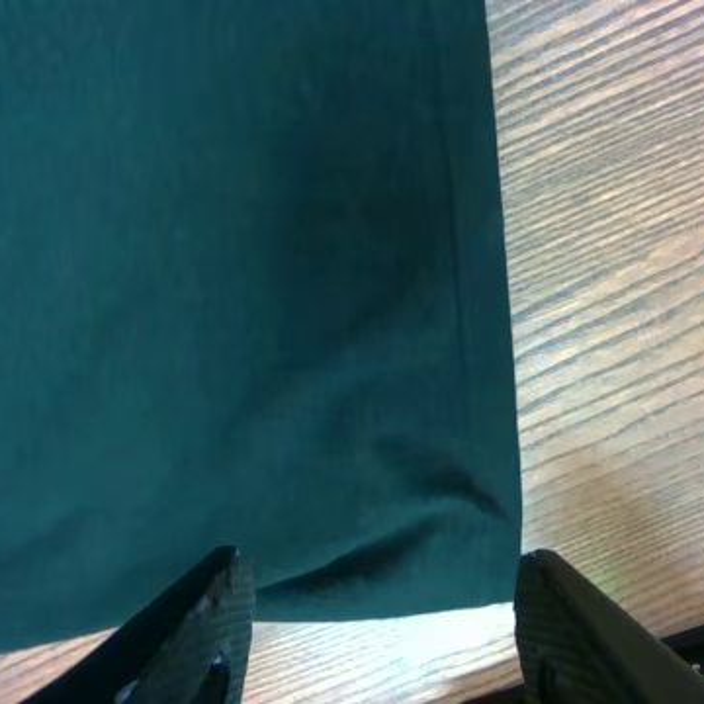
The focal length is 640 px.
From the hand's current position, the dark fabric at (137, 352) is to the left.
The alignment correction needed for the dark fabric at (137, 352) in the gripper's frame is 8.7 centimetres left and 2.3 centimetres down.
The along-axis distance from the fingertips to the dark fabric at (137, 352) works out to 13.0 centimetres.
